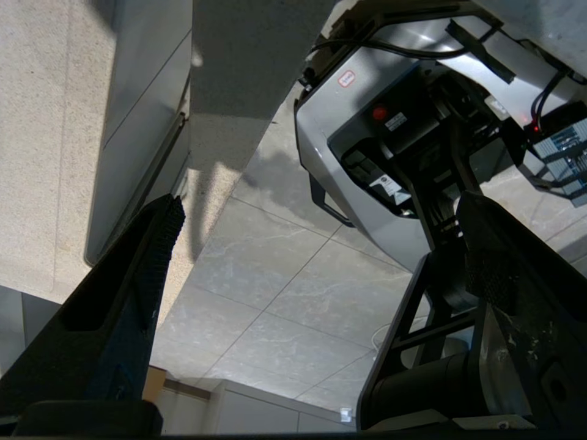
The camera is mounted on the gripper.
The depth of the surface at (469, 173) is 0.746 meters.
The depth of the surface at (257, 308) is 1.737 meters.
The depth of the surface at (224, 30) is 0.112 meters.
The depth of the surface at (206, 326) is 1.909 meters.
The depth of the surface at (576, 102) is 0.693 meters.
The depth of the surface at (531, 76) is 0.681 meters.
